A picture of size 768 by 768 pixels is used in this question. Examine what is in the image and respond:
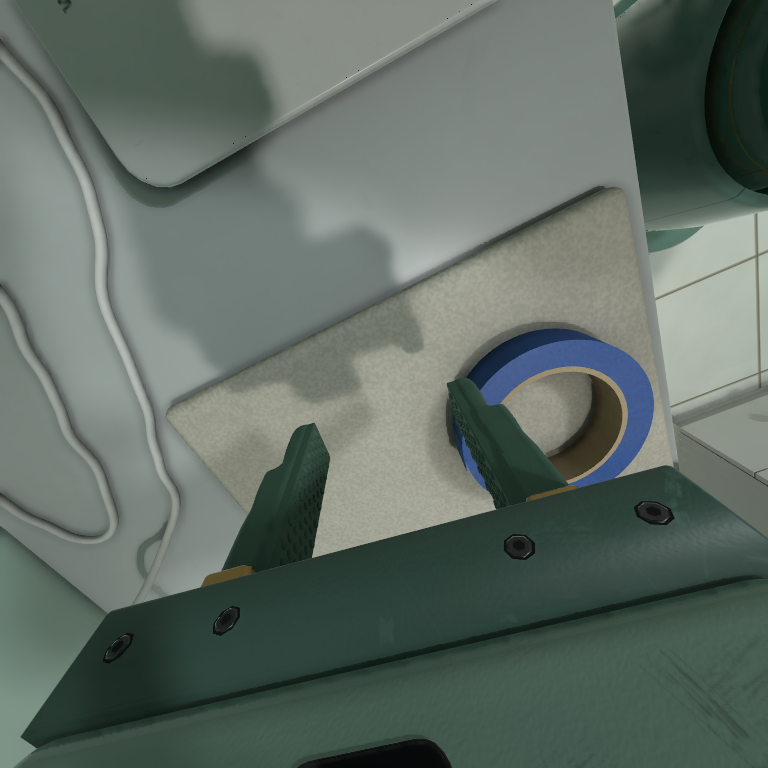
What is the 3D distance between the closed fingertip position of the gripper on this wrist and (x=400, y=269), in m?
0.099

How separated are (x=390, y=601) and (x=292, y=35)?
0.687ft

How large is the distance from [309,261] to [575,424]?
0.200 meters

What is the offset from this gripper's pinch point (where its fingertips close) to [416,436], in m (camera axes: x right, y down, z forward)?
(0.021, 0.018, 0.077)

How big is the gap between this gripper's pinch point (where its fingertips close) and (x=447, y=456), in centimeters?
10.0

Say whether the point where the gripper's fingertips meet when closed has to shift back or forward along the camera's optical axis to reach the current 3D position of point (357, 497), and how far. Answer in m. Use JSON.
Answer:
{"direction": "forward", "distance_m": 0.095}

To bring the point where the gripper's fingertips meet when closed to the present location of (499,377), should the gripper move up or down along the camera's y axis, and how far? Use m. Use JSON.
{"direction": "up", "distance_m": 0.020}

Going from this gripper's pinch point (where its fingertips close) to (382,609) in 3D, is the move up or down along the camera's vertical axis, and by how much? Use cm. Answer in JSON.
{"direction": "down", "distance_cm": 1.7}

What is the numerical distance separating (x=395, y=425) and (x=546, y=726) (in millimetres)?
190

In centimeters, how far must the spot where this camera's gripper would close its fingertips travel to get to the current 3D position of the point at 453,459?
10.3

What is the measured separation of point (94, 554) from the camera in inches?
11.03

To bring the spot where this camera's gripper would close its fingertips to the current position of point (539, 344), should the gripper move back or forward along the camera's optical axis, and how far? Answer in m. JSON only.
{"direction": "forward", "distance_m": 0.031}

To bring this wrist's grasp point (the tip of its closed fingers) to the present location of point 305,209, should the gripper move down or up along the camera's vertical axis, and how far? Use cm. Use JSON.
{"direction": "up", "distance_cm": 11.3}

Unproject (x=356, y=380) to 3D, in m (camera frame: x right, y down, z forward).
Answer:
(-0.017, -0.002, 0.211)

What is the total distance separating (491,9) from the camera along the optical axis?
0.159 meters

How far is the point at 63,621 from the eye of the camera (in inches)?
11.03

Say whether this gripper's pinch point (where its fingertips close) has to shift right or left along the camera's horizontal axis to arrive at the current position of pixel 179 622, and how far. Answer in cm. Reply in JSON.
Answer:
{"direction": "left", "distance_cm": 3.7}

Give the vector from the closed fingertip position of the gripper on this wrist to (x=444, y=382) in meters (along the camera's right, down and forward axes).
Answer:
(0.037, -0.018, 0.062)

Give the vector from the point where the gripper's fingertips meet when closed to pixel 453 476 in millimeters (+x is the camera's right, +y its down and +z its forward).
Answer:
(48, 49, 90)

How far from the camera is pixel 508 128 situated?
0.177m
